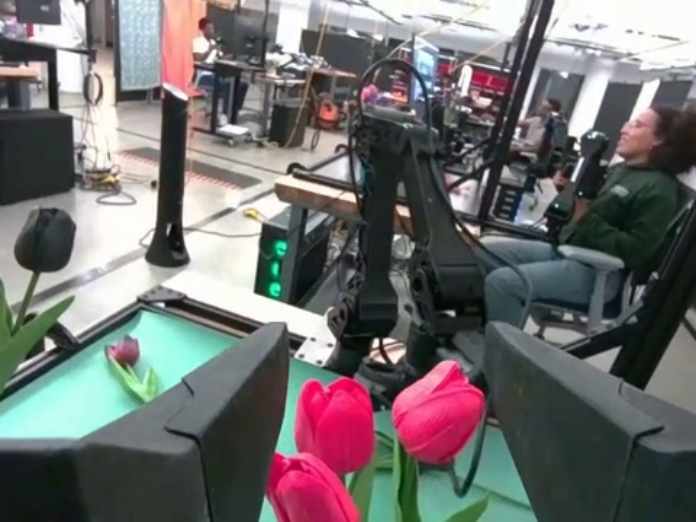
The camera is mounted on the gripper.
[request] If a robot used the red-pink tulip @ <438, 406>'s position as its estimate of where the red tulip @ <306, 492> is, which way would that estimate be off in the image, left or right?
[reply] right
[request] If the wrist camera were rolled a full turn about its viewing axis before the shot, which side of the red tulip @ <306, 492> would the red-pink tulip @ <438, 406> appear on, right or left?
[reply] right
